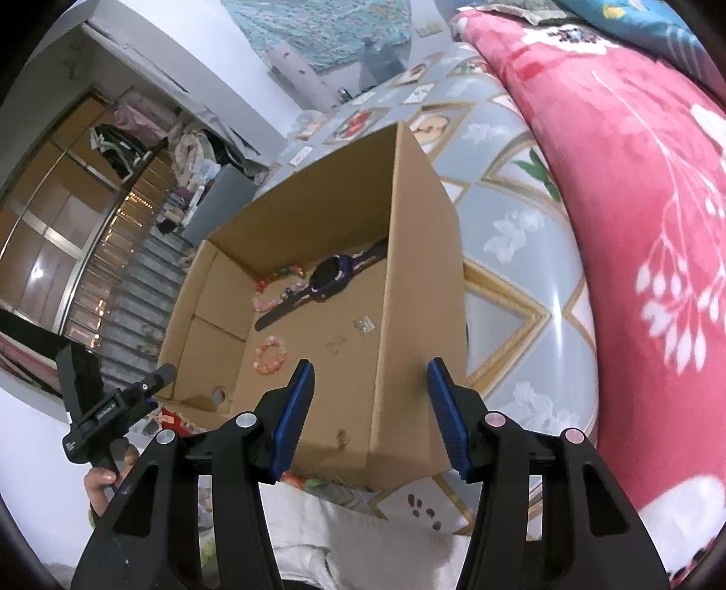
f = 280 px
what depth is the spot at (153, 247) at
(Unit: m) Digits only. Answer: 2.015
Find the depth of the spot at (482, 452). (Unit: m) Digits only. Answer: 0.066
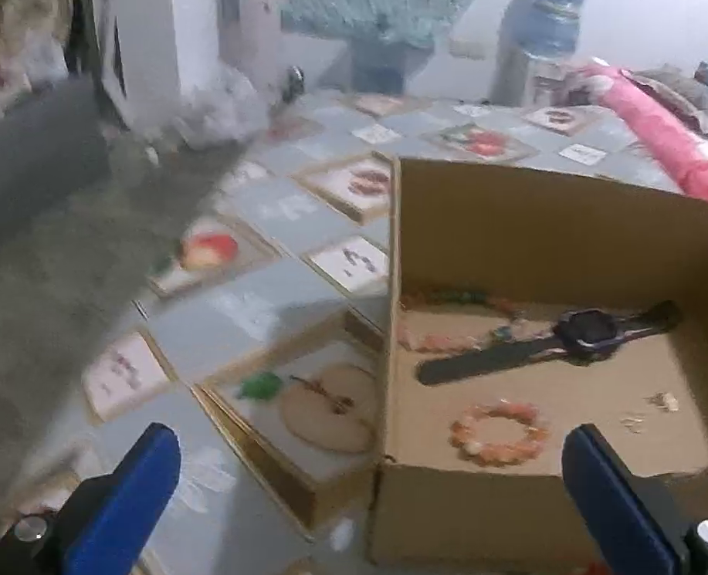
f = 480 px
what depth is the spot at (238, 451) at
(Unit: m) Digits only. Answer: 0.260
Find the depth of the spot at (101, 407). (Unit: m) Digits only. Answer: 0.275
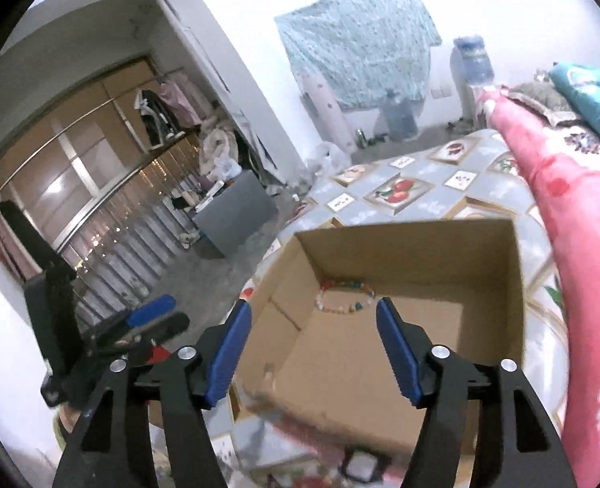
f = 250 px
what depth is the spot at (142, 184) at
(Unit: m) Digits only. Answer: 2.191
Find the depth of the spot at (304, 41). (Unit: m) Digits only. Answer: 1.633
